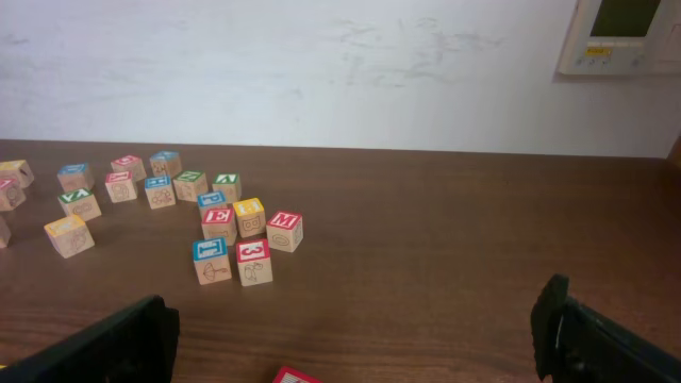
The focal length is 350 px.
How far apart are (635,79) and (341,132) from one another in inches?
19.48

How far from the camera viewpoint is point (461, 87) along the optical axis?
0.578 meters

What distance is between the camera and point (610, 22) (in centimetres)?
51.3

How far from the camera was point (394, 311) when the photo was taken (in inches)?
12.21

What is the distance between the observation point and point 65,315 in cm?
29.9

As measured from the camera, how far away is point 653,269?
366 millimetres

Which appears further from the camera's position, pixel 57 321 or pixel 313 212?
pixel 313 212

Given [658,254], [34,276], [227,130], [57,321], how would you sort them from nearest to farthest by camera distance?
[57,321] → [34,276] → [658,254] → [227,130]

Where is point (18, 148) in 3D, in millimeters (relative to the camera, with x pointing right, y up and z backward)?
(-571, 75, -612)

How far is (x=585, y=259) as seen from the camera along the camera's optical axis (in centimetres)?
37.8

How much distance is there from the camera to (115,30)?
21.48 inches

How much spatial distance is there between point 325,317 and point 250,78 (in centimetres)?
43.0

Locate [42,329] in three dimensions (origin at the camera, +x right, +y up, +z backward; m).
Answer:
(-0.247, -0.116, -0.286)

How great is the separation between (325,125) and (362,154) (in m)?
0.085

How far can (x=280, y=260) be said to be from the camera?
367mm

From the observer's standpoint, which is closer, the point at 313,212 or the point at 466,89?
the point at 313,212

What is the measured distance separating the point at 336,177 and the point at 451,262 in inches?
9.02

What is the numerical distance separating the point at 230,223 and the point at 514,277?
1.001ft

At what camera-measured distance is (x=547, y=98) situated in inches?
22.95

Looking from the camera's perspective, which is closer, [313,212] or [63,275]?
[63,275]

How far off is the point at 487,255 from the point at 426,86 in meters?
0.318

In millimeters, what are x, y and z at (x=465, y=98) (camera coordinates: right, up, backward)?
(218, 157, -587)

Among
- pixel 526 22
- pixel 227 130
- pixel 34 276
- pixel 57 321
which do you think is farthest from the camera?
pixel 227 130
